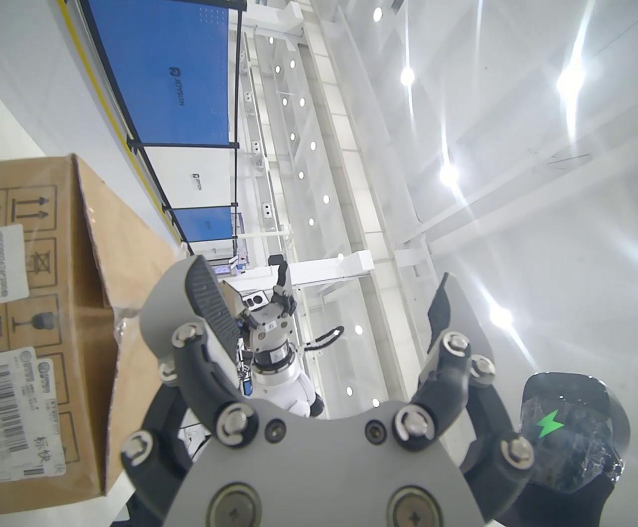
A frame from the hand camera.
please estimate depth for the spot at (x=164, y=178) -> The camera is 306.7 cm from the spot at (x=164, y=178).
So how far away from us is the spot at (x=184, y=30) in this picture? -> That's 163.0 cm.
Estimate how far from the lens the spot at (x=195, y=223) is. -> It's about 436.1 cm away.
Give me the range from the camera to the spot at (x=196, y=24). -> Close to 161.6 cm.
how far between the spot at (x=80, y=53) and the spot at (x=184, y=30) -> Just about 74.1 cm.
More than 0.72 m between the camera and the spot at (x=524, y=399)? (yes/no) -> No
